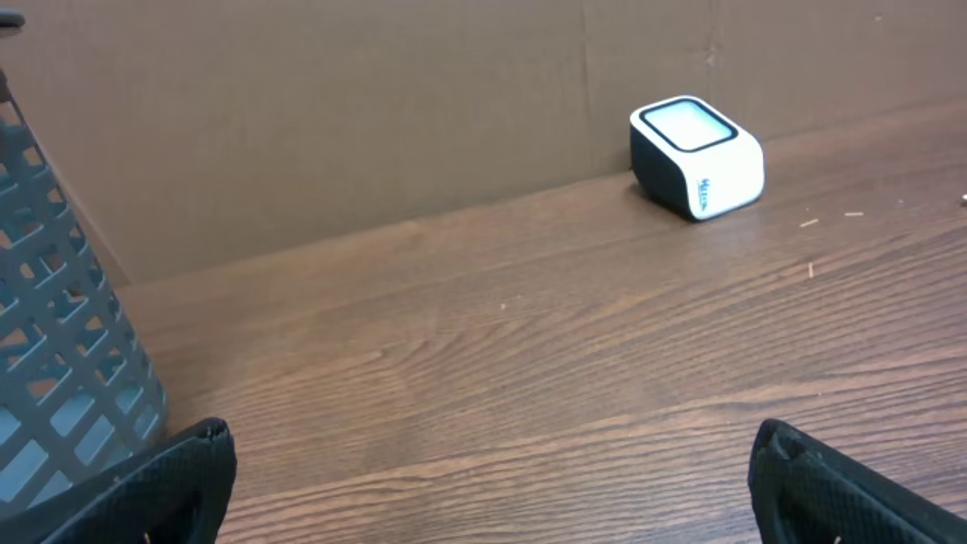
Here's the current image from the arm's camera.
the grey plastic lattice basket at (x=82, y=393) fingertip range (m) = 0.287
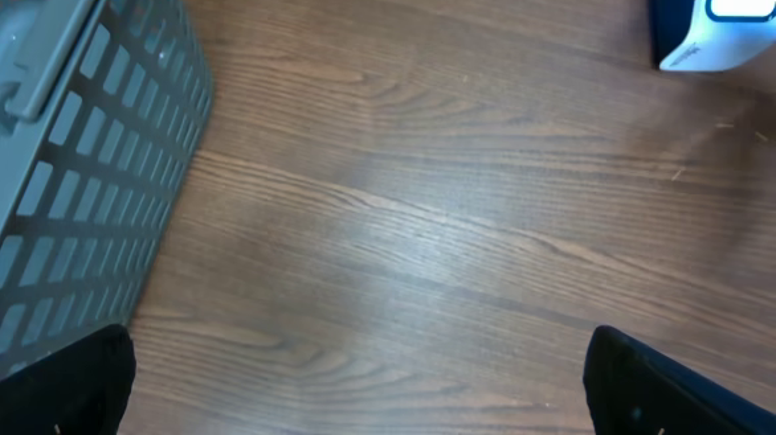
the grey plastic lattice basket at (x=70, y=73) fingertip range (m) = 0.180
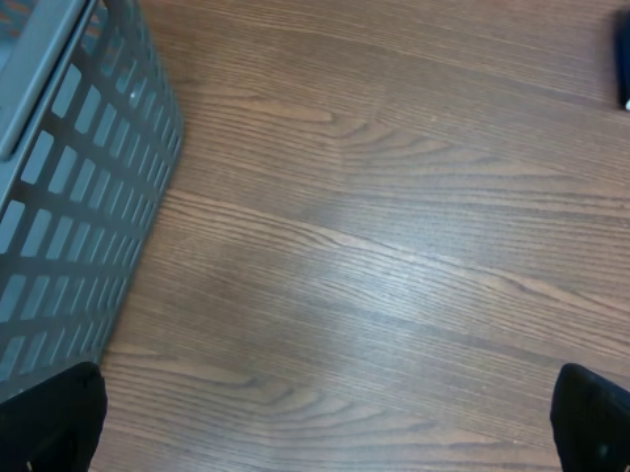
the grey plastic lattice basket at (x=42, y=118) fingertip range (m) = 0.180
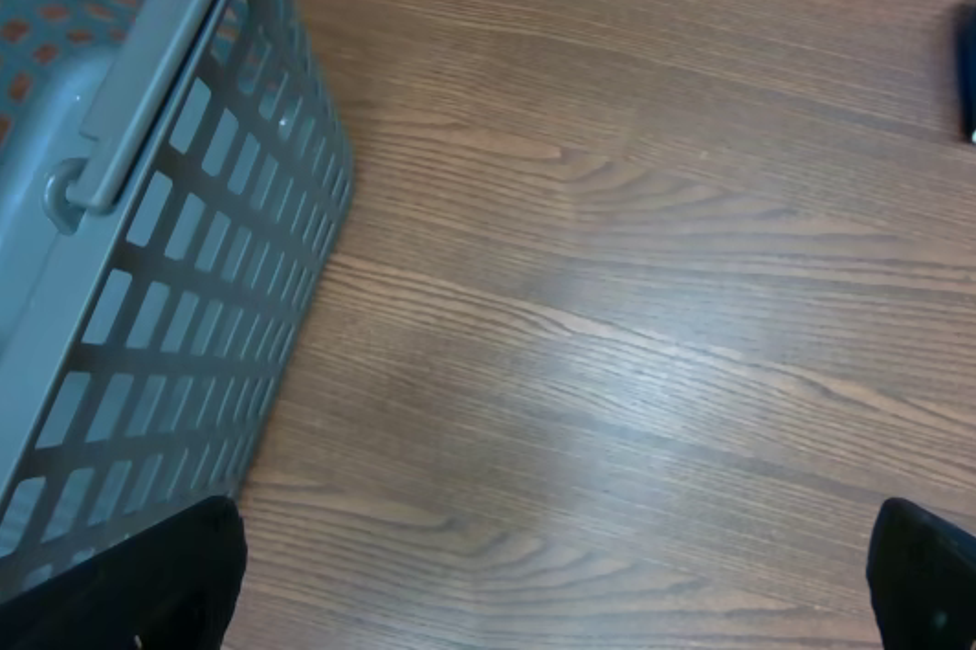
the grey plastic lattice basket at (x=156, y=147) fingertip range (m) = 0.180
